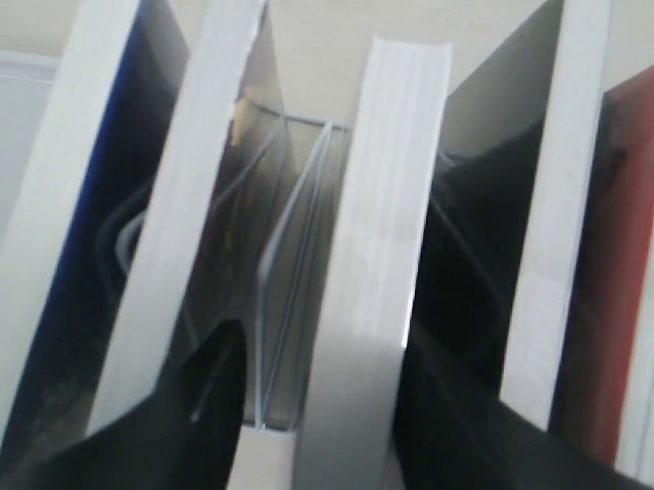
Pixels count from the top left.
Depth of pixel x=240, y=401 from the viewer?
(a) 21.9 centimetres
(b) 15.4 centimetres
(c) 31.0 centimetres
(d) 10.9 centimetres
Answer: d
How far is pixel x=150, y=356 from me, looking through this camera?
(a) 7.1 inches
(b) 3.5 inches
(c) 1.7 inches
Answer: b
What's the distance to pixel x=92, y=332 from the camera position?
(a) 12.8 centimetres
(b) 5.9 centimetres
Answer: a
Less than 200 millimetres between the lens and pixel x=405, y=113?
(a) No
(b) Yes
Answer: b
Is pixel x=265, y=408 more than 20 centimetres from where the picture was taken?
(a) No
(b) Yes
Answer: b
